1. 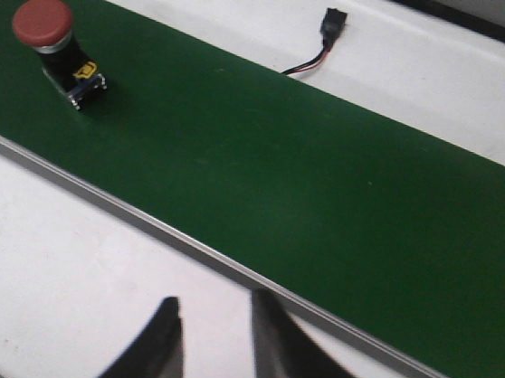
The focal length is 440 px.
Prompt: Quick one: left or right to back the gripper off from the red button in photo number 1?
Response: right

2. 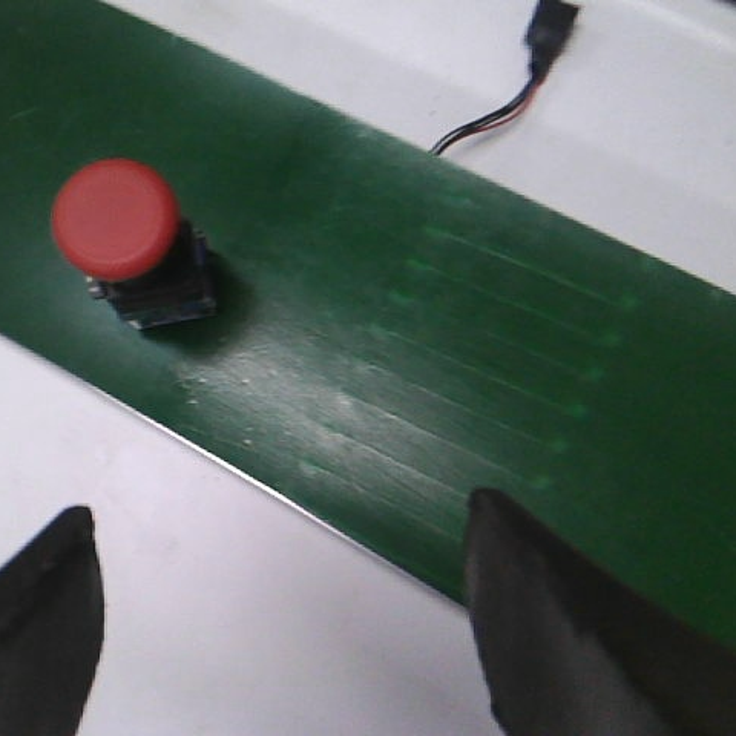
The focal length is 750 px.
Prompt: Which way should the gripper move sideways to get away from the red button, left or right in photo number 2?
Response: right

